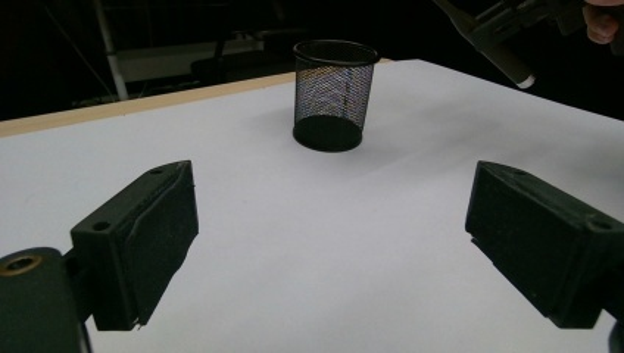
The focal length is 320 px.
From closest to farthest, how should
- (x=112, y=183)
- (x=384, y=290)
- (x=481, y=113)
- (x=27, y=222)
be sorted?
(x=384, y=290), (x=27, y=222), (x=112, y=183), (x=481, y=113)

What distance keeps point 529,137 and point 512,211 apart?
16.52 inches

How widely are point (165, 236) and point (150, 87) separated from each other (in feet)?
6.654

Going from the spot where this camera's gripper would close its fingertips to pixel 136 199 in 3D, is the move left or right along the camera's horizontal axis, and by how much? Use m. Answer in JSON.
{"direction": "left", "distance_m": 0.050}

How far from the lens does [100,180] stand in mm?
289

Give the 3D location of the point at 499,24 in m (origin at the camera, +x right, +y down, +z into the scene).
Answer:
(0.180, -0.146, 0.304)

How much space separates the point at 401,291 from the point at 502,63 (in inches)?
10.43

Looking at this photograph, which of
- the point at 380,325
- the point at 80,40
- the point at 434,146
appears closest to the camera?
the point at 380,325

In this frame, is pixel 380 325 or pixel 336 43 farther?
pixel 336 43

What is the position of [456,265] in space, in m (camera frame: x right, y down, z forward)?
(0.108, 0.066, 0.237)

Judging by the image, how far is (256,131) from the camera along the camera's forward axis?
0.387 meters

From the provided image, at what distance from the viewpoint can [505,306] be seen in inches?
8.28

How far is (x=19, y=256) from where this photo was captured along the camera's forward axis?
6.0cm

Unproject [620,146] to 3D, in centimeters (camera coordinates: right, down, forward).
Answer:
(40.8, -4.0, 42.0)

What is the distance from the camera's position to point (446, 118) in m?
0.455

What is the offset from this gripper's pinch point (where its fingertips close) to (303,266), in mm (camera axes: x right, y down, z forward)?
(-15, 57, 113)

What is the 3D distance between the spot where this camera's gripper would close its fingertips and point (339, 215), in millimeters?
162

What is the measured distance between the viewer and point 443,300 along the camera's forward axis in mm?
211

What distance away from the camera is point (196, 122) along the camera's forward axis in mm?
395

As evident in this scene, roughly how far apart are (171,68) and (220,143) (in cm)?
148.8

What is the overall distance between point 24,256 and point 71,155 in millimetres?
322

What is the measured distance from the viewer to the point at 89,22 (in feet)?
4.847

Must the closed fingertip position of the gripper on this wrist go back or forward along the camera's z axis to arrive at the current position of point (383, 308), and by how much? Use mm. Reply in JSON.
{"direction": "forward", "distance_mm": 90}

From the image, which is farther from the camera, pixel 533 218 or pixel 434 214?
pixel 434 214

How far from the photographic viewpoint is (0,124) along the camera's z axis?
0.386m

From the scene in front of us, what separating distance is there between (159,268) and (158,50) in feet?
5.823

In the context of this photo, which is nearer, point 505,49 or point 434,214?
point 434,214
